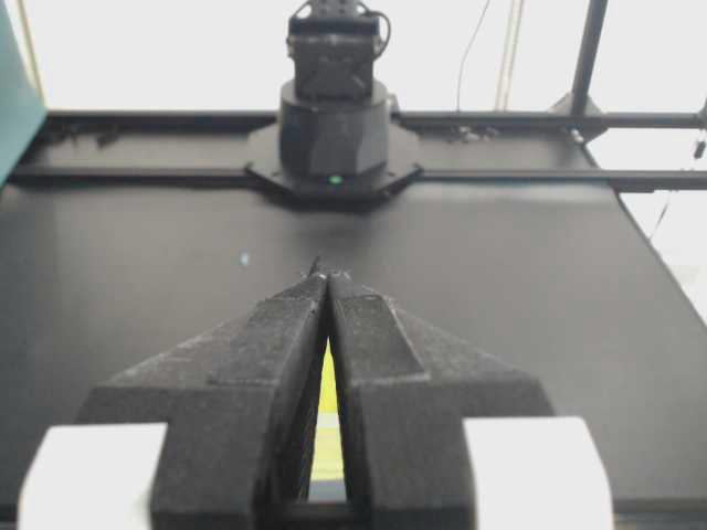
Is the point at x=633, y=464 nearer the camera than the point at x=539, y=286, or is it the reverse?
point at x=633, y=464
How far does the point at x=366, y=261 lie from the point of view of this shot (inches)? Roughly is fine.
27
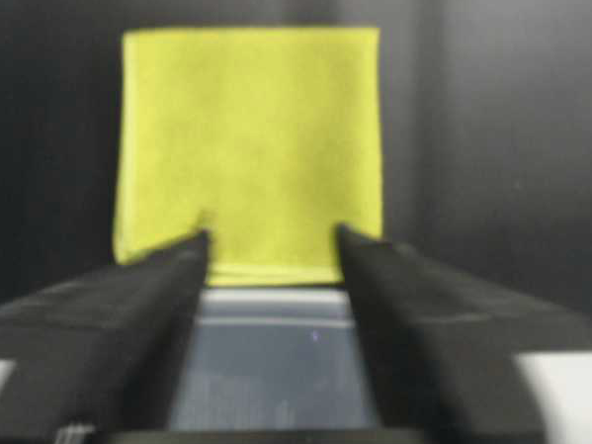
How far does the point at x=280, y=421 lie from the point of view of this shot (inches)? Roughly is fine.
13
